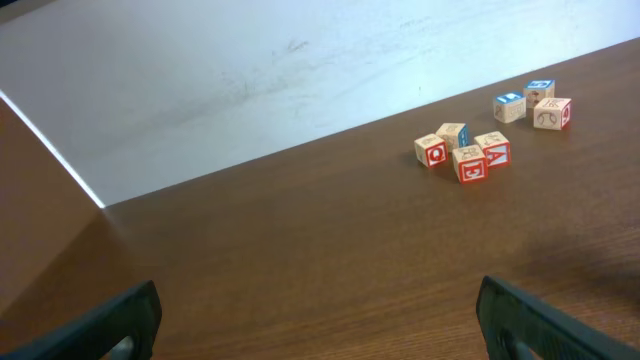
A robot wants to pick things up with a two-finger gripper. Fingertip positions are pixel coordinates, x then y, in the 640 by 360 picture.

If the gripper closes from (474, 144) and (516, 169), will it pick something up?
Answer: Yes

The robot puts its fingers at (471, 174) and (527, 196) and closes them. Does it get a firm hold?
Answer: No

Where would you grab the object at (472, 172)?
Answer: [[449, 165], [515, 160]]

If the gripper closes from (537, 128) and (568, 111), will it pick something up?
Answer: Yes

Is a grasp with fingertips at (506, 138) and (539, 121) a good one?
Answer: No

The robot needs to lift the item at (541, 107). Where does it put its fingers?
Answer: [[545, 132], [578, 109]]

